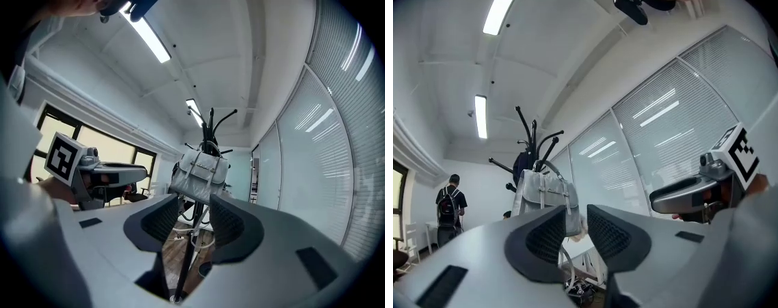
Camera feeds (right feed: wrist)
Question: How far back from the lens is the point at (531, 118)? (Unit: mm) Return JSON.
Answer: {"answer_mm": 2453}

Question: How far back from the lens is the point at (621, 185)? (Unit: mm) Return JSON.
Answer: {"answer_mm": 1190}

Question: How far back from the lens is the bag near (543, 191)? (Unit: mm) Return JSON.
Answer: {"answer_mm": 255}

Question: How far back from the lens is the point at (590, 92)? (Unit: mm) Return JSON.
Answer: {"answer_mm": 1756}

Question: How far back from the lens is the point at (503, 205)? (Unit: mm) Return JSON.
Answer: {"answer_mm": 2298}

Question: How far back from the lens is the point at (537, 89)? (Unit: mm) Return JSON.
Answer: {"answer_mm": 1842}

